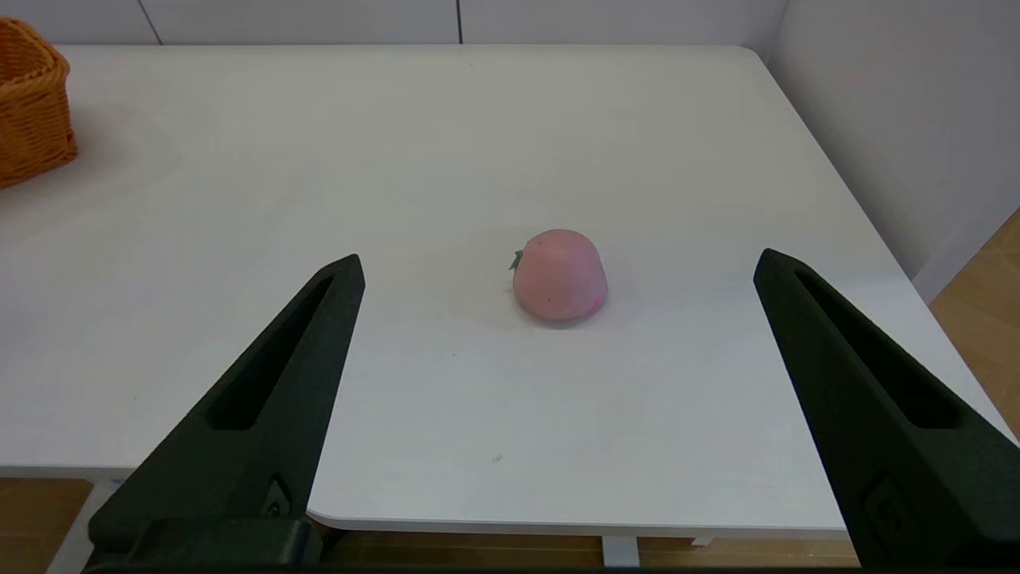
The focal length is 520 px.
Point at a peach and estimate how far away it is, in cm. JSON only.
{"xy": [559, 275], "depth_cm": 31.6}
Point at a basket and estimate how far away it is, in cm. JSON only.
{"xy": [32, 104], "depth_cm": 42.5}
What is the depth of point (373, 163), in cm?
47.3
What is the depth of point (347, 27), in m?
0.644
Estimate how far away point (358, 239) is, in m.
0.398
